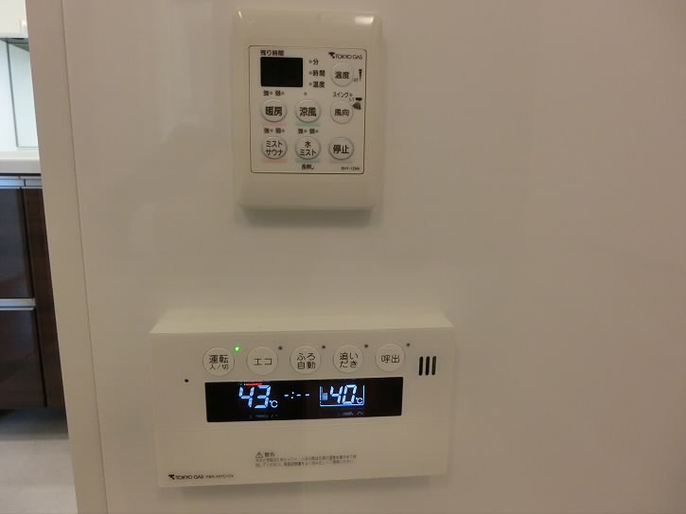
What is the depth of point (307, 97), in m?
0.298
